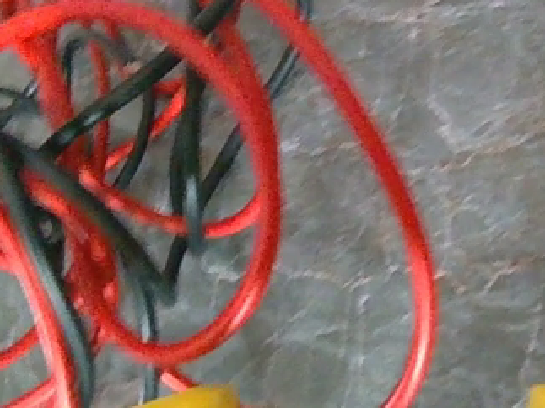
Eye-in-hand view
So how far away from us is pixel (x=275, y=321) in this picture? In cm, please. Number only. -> 13.6
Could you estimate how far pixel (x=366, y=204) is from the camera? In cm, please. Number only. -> 12.8
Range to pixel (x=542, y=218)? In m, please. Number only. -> 0.104
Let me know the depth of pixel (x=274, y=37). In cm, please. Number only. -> 15.7
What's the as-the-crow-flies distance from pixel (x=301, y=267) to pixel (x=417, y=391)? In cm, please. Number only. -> 3.6
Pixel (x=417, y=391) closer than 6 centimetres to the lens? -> No.
